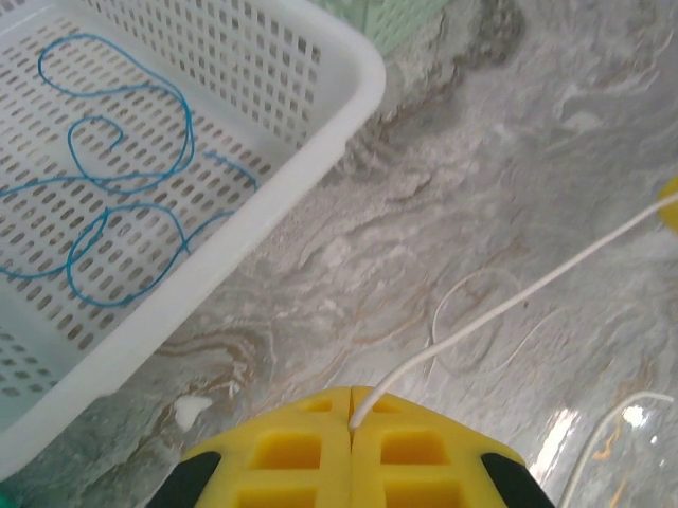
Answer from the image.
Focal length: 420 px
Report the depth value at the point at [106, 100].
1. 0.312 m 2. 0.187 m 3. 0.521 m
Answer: 1
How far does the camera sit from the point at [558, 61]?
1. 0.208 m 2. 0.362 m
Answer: 2
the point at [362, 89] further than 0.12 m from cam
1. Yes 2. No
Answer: 1
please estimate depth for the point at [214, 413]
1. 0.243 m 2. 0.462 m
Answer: 1
